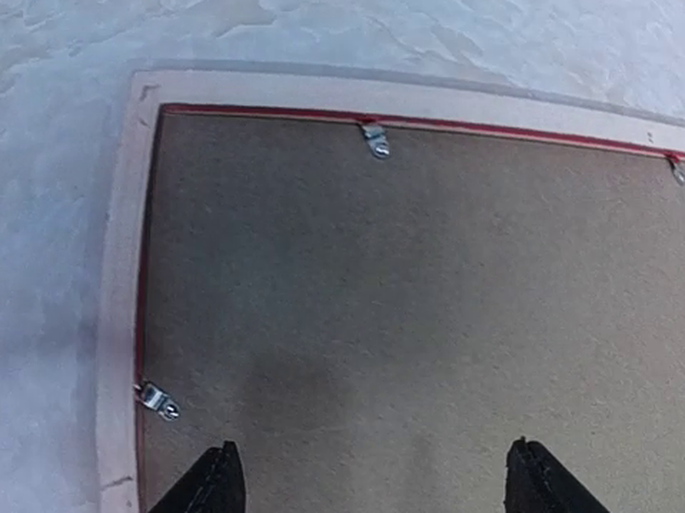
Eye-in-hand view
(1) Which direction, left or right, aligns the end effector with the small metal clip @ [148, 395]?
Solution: left
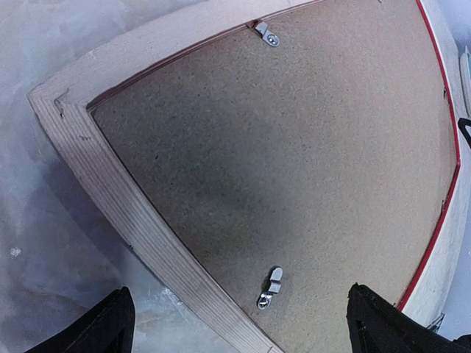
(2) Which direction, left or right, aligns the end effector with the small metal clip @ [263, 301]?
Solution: right
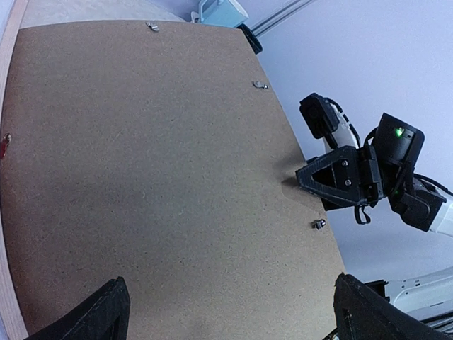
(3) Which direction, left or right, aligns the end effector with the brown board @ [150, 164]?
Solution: left
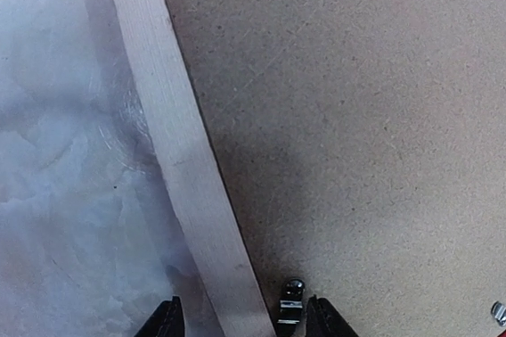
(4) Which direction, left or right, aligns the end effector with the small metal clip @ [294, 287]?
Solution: right
